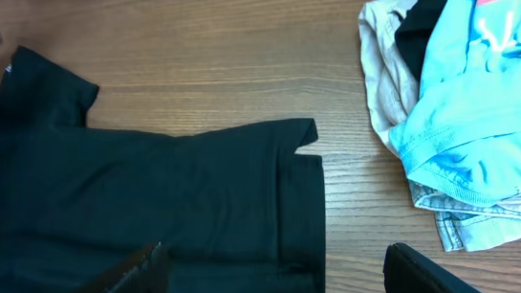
Only counting the approach direction, the garment seen at column 483, row 146 is forward of the fingertip plane by 15 centimetres.
Laterally, the garment seen at column 483, row 146 lies away from the gripper tips by 16 centimetres right.
